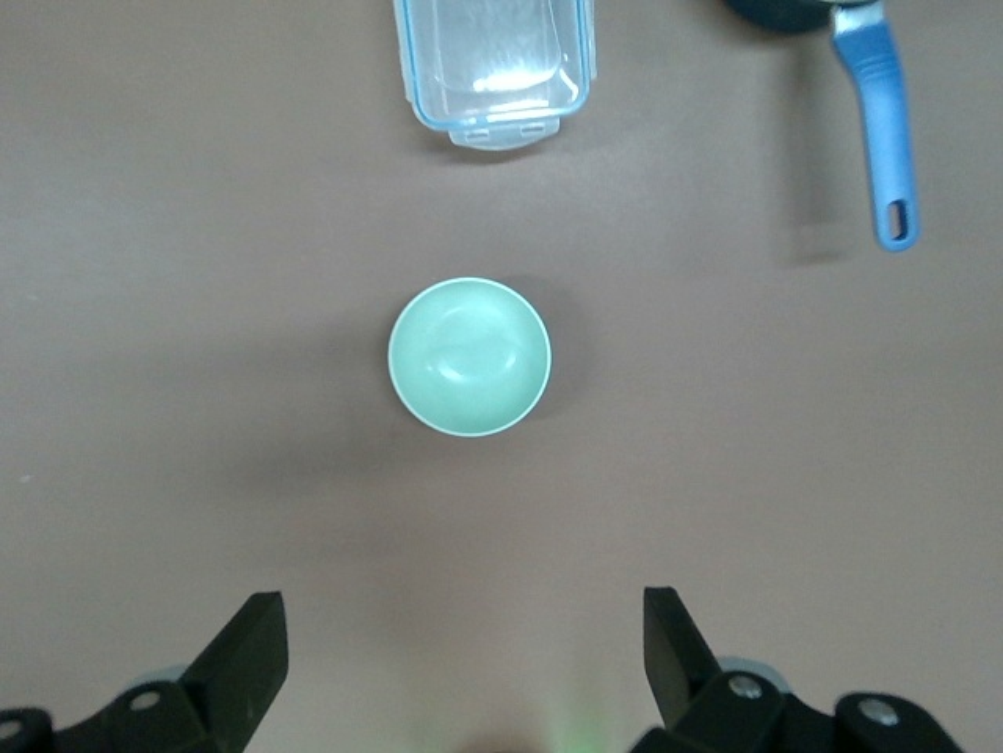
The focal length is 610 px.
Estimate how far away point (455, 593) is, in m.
0.606
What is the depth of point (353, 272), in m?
0.534
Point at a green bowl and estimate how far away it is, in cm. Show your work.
Pixel: (467, 344)
Edges: (389, 357), (550, 357)
Size in the image = 550 − 389 = 161 px
Actual size ≈ 14.0 cm
Distance from the camera = focal length × actual size ÷ size in the image = 610 × 14.0 ÷ 161 = 53.0 cm
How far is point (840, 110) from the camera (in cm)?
50.1
